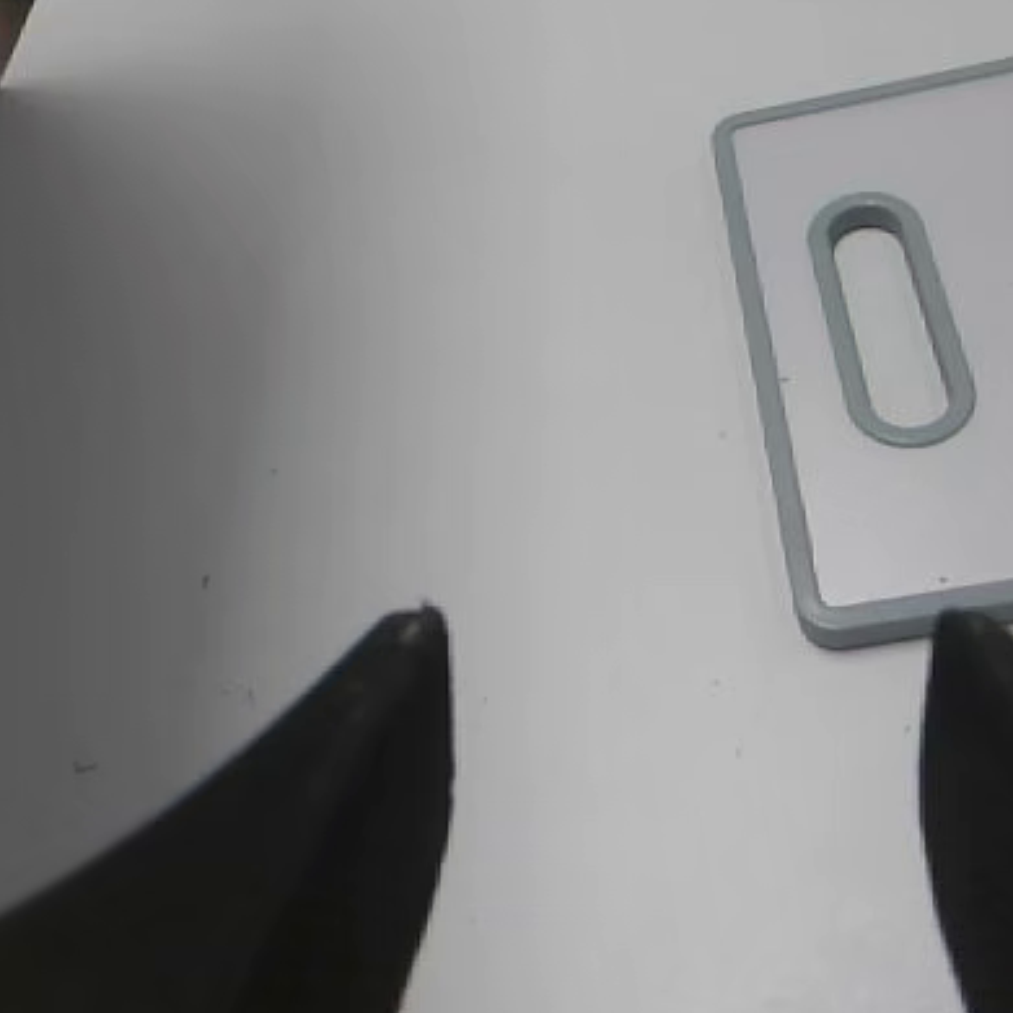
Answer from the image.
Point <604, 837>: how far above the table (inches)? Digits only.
0.0
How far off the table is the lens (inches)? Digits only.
13.0
